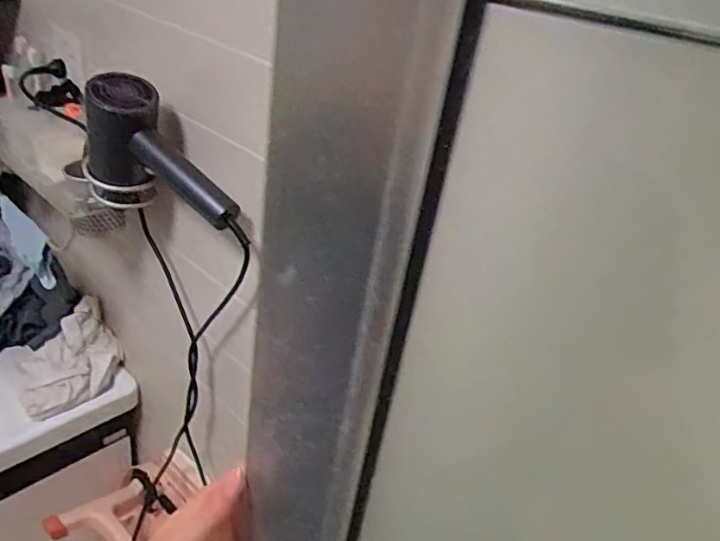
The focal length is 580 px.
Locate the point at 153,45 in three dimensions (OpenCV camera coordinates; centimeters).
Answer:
(-29.0, -31.5, 81.1)

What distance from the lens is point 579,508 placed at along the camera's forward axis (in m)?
0.538

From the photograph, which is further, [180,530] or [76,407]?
[76,407]

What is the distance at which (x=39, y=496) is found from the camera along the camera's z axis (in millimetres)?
1077

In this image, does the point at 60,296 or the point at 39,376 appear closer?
the point at 39,376

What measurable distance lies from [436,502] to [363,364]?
1.057 ft

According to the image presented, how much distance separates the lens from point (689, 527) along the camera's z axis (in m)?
0.512

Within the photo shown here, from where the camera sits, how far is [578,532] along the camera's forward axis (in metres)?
0.536

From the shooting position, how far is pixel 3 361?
1.119 meters

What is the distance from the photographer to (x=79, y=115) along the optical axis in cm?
87.7

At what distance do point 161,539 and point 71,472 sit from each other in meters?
0.846

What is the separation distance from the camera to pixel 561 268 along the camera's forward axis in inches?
18.62

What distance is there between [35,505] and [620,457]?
1033 mm

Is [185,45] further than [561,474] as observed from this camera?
Yes

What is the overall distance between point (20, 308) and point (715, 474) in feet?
3.802

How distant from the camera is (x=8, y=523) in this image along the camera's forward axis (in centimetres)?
106.3

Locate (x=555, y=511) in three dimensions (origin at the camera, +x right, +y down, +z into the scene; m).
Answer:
(0.183, 0.225, 0.541)

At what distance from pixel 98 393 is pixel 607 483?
2.737 feet

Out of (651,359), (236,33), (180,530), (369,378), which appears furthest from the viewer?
(236,33)

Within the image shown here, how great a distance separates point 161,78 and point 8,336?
23.78 inches

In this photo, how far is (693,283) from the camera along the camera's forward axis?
0.482 m

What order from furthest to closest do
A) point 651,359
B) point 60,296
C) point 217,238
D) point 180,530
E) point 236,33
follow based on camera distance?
point 60,296 → point 217,238 → point 236,33 → point 651,359 → point 180,530

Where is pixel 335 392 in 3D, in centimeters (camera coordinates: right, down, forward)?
(-1.3, 6.5, 30.9)
